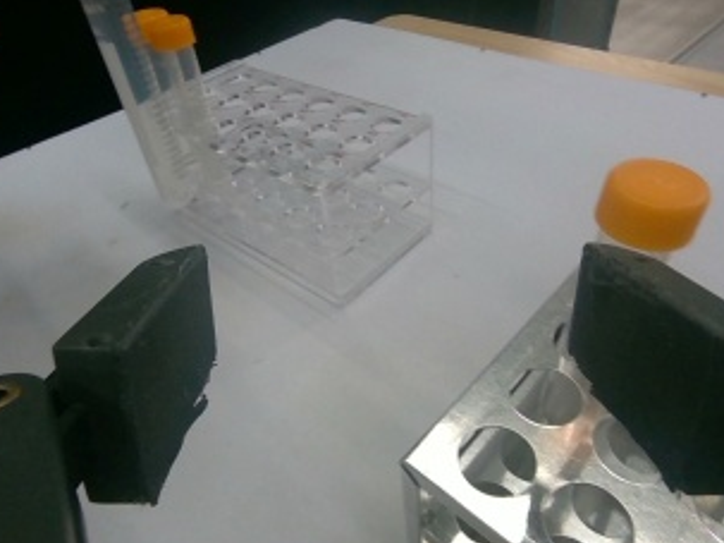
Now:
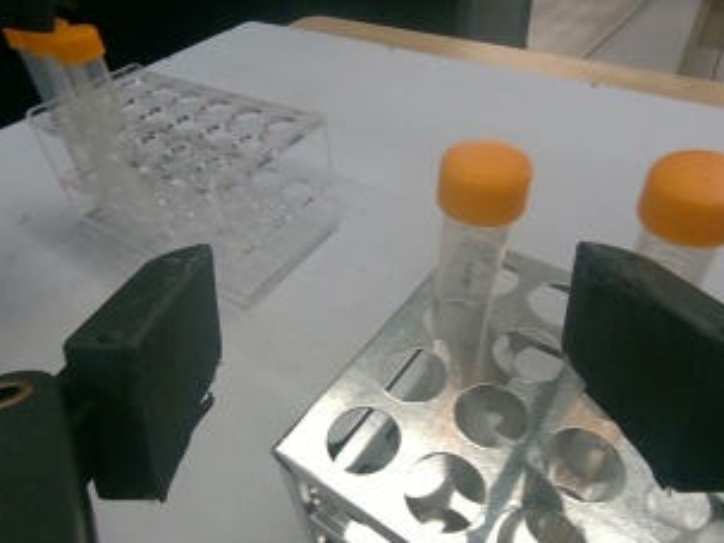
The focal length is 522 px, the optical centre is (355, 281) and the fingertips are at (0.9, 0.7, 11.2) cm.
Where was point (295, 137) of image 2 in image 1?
[402, 140]
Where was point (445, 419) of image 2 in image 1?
[583, 446]
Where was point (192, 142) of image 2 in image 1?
[297, 139]
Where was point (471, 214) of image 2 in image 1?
[637, 236]
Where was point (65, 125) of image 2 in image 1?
[161, 115]
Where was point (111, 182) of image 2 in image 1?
[212, 175]
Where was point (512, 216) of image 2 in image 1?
[682, 241]
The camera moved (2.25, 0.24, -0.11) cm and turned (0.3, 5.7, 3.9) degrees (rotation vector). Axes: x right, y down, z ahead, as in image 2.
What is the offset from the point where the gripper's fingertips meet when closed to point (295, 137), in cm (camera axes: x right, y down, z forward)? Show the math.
Same point in image 1: (402, 140)
Lens distortion: small
Corrected for the turn = (402, 140) rotated by (-0.3, -5.7, -3.9) degrees = (340, 142)
Shift in x = 340 - 295 = 45 px
Pixels from centre = 340 - 355 = -15 px
Depth = (focal length × move right - pixels from centre × move ahead) / shift = (522 × 2.25 - (-15) × (-0.11)) / 45 = (1174.5 - 1.65) / 45 = 1172.85 / 45 = 26.1 cm
Right of the camera = (x - centre x) × depth / focal length = (295 - 355) × 26.1 / 522 = -3.0 cm
Down from the camera = (y - centre y) × depth / focal length = (137 - 281) × 26.1 / 522 = -7.2 cm
Offset = (right, down, depth) - fingertips = (-3.0, -7.2, 26.1) - (0.9, 0.7, 11.2) = (-3.9, -7.9, 14.9) cm
Between the fingers? no
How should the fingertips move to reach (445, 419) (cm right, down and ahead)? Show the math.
Same point in image 1: (583, 446)
Lens distortion: small
Corrected for the turn = (583, 446) rotated by (-0.3, -5.7, -3.9) degrees = (534, 429)
Shift in x = 534 - 445 = 89 px
Pixels from centre = 534 - 355 = 179 px
Depth = (focal length × move right - pixels from centre × move ahead) / shift = (522 × 2.25 - 179 × (-0.11)) / 89 = (1174.5 - (-19.69)) / 89 = 1194.19 / 89 = 13.4 cm
Right of the camera = (x - centre x) × depth / focal length = (445 - 355) × 13.4 / 522 = 2.3 cm
Down from the camera = (y - centre y) × depth / focal length = (419 - 281) × 13.4 / 522 = 3.5 cm
Offset = (right, down, depth) - fingertips = (2.3, 3.5, 13.4) - (0.9, 0.7, 11.2) = (1.4, 2.8, 2.2) cm
Between the fingers? no
